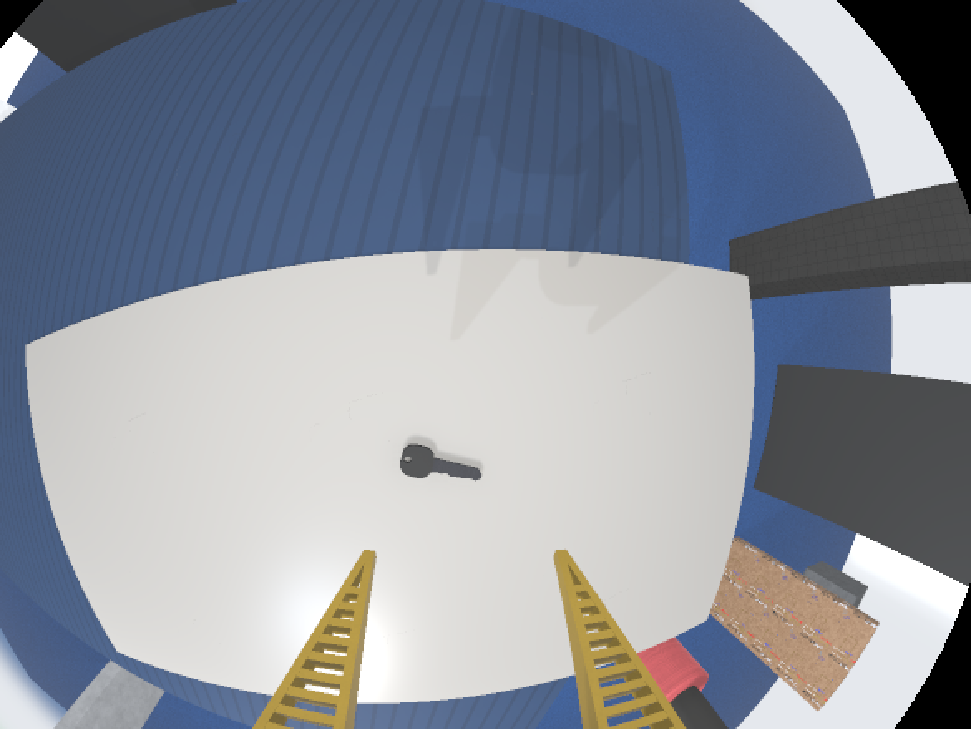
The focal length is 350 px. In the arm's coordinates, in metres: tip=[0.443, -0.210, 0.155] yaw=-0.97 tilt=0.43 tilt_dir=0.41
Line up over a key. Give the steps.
Key: pixel (430, 464)
Going straight down, the gripper lands at: (446, 483)
Offset right in the image ≈ -0.010 m
Offset up in the image ≈ 0.014 m
Image right, in the arm's axes = (cos(yaw), sin(yaw)) = (cos(-0.97), sin(-0.97)) = (0.565, -0.825)
Image up, in the arm's axes = (-sin(yaw), cos(yaw)) = (0.825, 0.565)
Move = offset right · image right + offset up · image up = -0.010 · (0.565, -0.825) + 0.014 · (0.825, 0.565) = (0.006, 0.016) m
New position = tip + move = (0.443, -0.210) + (0.006, 0.016) = (0.449, -0.194) m
Length of the move = √(0.006² + 0.016²) = 0.017 m
Lined up before the move (within 0.02 m)? 0.017 < 0.02, so yes
